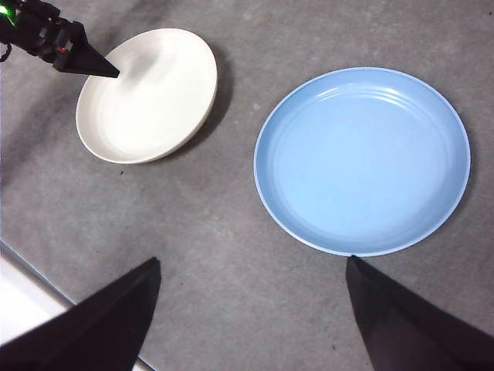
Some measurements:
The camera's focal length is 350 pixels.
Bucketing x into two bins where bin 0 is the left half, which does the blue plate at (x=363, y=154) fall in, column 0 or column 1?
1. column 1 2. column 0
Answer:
1.
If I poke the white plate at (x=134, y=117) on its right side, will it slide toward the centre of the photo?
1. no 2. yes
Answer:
1.
